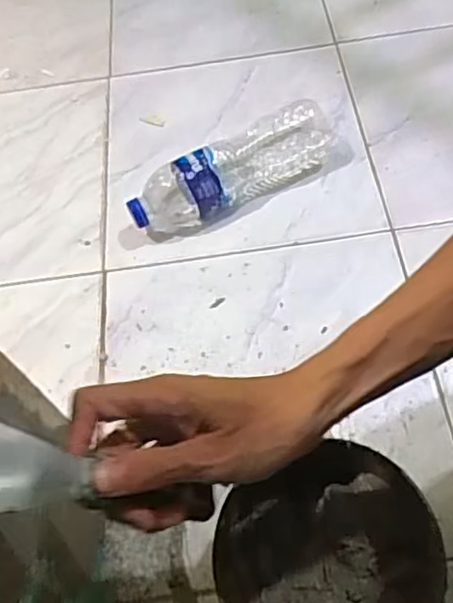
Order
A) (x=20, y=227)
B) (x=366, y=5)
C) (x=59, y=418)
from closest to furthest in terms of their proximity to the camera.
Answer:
1. (x=59, y=418)
2. (x=20, y=227)
3. (x=366, y=5)

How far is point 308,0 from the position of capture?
0.824 meters

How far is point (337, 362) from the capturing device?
356 millimetres

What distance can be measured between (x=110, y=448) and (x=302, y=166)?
0.425m

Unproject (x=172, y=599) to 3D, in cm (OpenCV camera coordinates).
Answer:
(-4.0, 22.2, 50.9)

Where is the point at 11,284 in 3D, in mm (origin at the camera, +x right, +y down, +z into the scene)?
(-219, -19, 660)

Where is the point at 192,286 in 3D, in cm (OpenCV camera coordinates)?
(-3.3, -1.7, 63.8)

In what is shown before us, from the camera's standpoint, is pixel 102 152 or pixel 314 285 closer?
pixel 314 285

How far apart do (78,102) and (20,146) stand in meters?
0.095

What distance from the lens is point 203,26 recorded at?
2.668ft

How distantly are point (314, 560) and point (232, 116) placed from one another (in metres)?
0.482

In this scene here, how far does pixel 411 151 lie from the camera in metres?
0.687

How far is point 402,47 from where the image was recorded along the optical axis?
0.769 meters

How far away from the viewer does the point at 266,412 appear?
0.340 meters

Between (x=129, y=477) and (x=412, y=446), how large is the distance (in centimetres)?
29.1

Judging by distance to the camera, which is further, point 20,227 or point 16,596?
point 20,227

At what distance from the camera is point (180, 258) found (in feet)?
2.153

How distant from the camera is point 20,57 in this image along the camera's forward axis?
0.819 meters

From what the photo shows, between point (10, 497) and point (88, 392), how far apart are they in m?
0.066

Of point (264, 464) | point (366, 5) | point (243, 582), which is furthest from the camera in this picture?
point (366, 5)

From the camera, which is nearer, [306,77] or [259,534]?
[259,534]

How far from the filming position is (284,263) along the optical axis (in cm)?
64.0

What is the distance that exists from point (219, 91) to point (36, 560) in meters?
0.554
